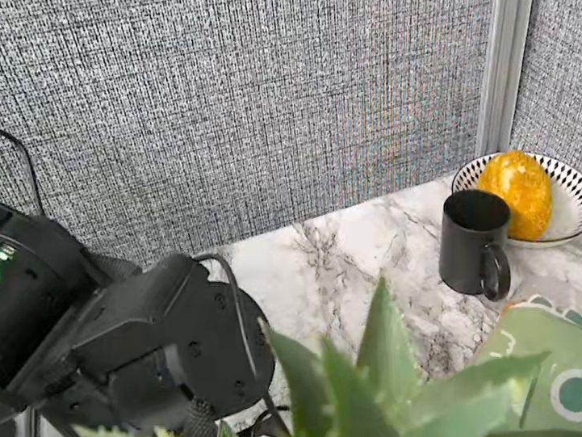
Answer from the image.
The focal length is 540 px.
[request] camera to the surface at (466, 60) distance pls
Report lengths in cm. Round it.
[reply] 84
[request] How far from the camera would you say the surface at (289, 69) is? Report lengths in cm. Round it.
[reply] 77
[request] Could you estimate how far the surface at (469, 277) is from the camera? Report lengths in cm. Round it.
[reply] 64
[request] I want to know how far the surface at (328, 245) is from the surface at (153, 326). Report lengths in cm. Round it.
[reply] 55
